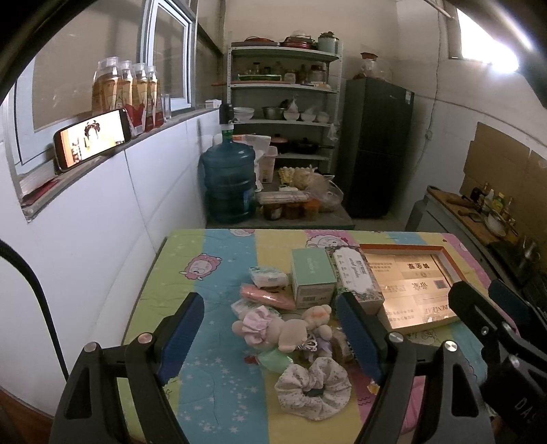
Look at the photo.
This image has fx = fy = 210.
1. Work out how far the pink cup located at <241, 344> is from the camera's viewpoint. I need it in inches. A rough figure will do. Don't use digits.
No pink cup in this image.
2. Find any table and give the pixel.
<218, 249>
3. Which is the more distant of the spot at <276, 377> and the spot at <377, 224>?
The spot at <377, 224>.
4. What's the camera depth reading for the spot at <200, 163>, in inches? A rough figure will do. Don't use digits.
Thirty-six inches.
